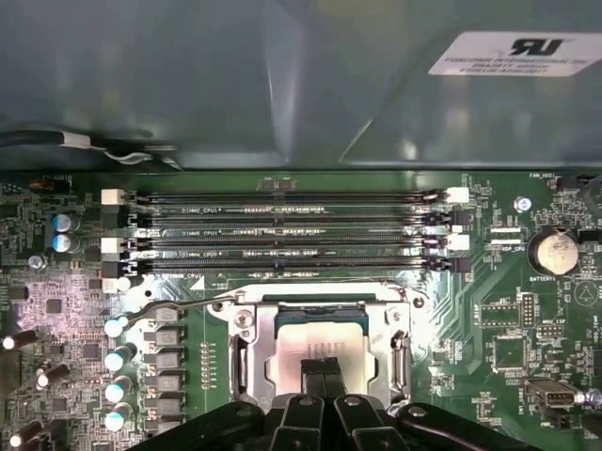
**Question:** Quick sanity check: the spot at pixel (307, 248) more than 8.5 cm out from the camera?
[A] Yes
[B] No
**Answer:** A

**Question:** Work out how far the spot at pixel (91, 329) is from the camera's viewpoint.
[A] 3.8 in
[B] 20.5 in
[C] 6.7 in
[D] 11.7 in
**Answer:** C

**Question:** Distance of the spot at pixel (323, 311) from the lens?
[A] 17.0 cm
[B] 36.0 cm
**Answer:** A

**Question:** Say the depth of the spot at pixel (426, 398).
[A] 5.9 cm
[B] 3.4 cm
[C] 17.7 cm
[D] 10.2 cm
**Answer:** C

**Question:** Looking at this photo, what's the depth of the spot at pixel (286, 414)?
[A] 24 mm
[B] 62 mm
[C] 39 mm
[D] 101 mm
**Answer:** D

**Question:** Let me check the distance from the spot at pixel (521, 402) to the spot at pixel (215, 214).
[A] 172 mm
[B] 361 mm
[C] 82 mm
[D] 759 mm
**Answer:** A

